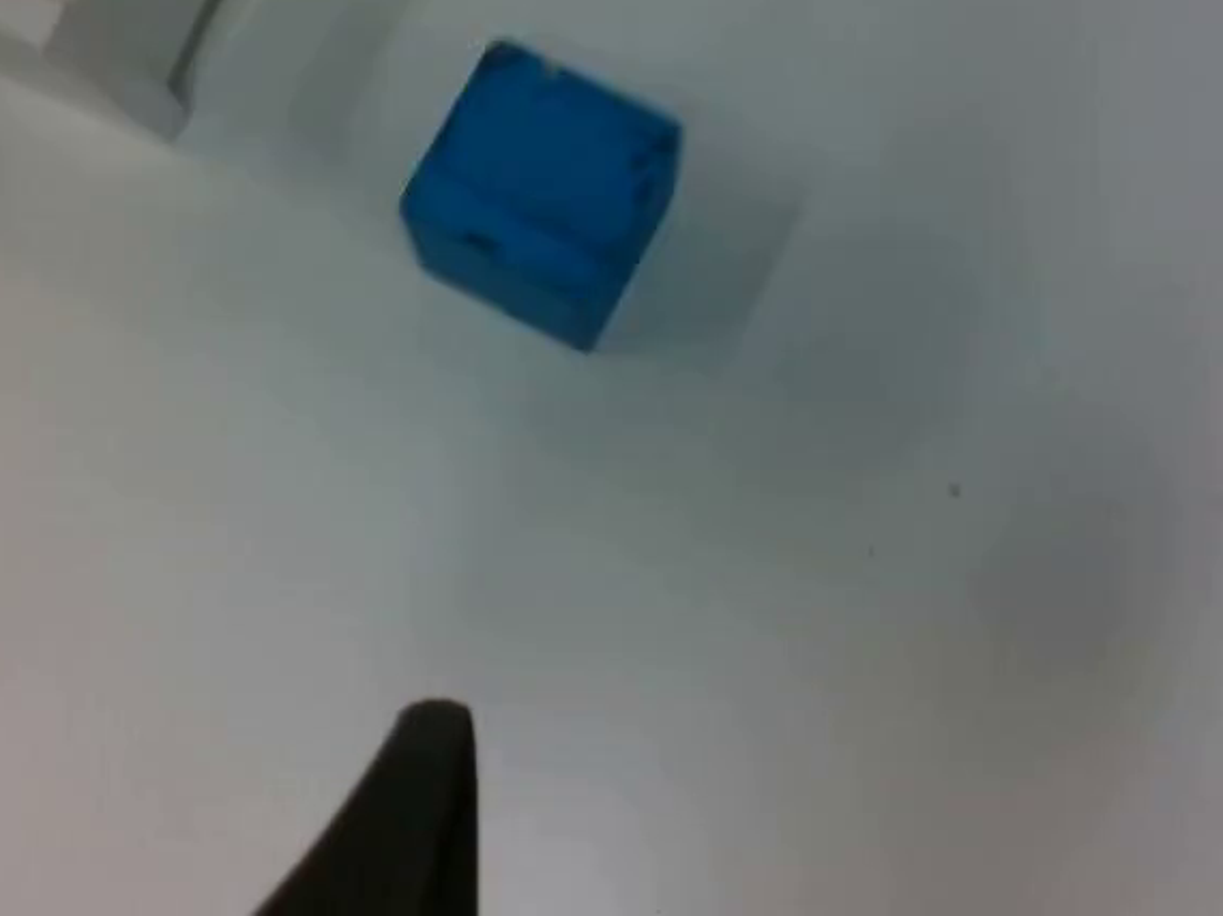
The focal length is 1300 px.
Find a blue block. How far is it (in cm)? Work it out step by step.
Position in the image: (539, 196)
Endpoints: (485, 299), (596, 83)
Apparent size = sqrt((596 - 485)^2 + (299 - 83)^2) = 243 px
Actual size: about 6.0 cm
Distance = focal length * actual size / apparent size = 1300 * 6.0 / 243 = 32.1 cm
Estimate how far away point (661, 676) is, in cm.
32.6
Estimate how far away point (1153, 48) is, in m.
0.361
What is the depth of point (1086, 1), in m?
0.364
